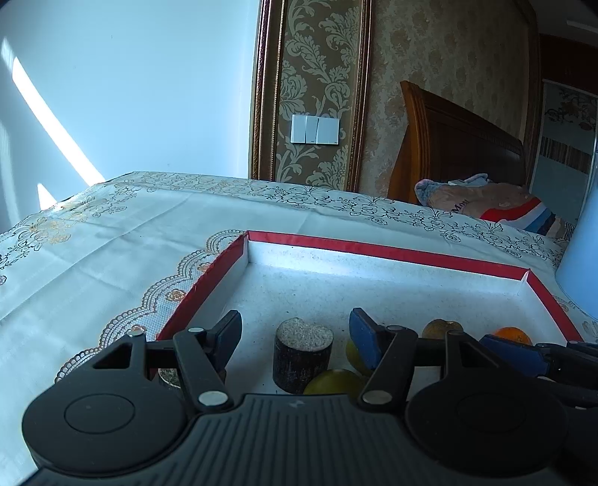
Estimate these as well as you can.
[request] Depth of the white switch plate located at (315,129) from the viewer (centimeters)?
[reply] 81.4
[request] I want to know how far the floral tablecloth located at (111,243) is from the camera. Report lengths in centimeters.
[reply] 28.4
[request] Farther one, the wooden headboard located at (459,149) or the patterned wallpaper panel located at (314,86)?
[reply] wooden headboard
